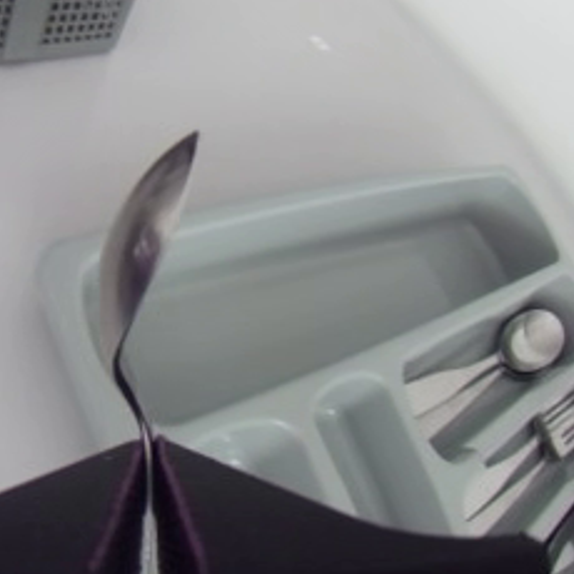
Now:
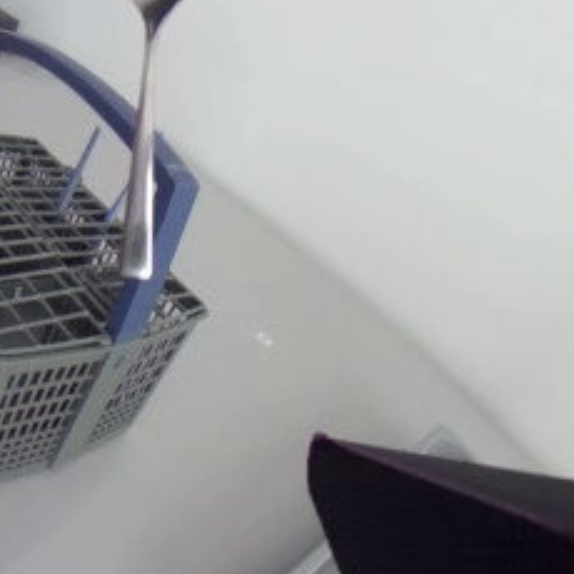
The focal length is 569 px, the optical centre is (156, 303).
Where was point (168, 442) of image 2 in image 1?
[157, 81]
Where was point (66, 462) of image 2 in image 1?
[21, 61]
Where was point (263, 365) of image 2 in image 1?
[311, 62]
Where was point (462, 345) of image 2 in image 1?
[566, 141]
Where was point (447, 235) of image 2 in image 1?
[562, 13]
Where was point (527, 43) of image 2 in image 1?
out of view
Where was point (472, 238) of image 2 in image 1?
out of view
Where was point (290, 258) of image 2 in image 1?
[387, 6]
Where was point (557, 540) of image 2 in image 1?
on the gripper
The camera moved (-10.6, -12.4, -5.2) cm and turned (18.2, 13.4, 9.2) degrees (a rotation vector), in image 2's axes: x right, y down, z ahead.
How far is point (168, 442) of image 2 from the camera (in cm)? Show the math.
In image 1: (157, 81)
Lens distortion: too large to triangulate
Depth by eye ≈ 41.2 cm
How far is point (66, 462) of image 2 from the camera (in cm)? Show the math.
In image 1: (21, 61)
Lens distortion: too large to triangulate
Depth by eye ≈ 35.2 cm
